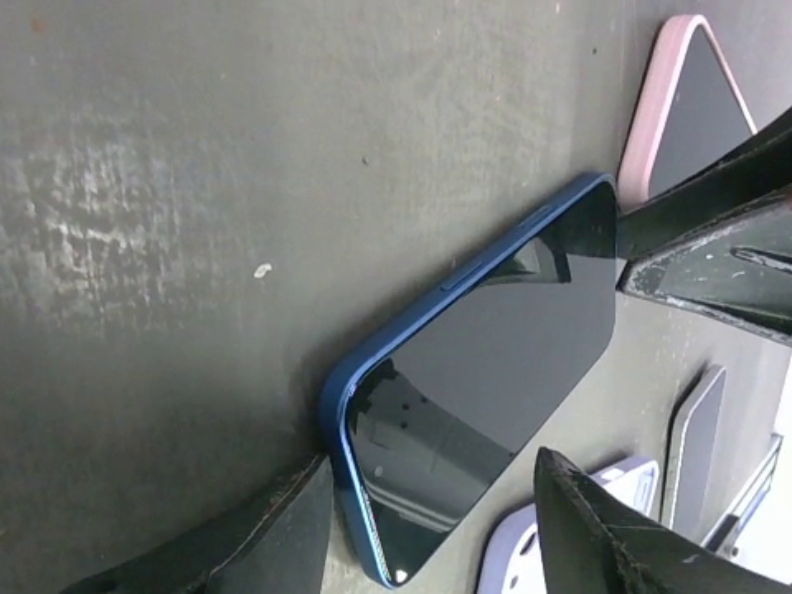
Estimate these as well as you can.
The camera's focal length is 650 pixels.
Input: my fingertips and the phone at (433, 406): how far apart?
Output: I'd put it at 0.023 m.
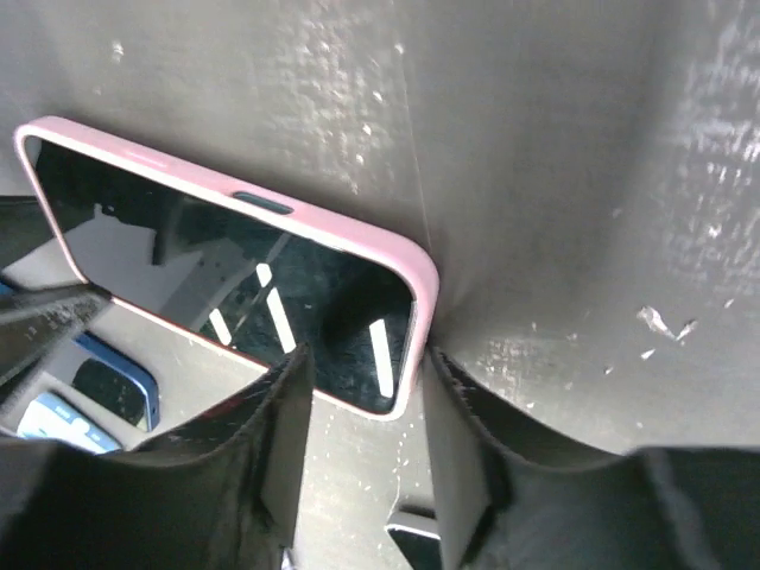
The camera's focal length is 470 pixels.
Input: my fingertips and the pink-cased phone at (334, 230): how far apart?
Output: I'd put it at 0.045 m.
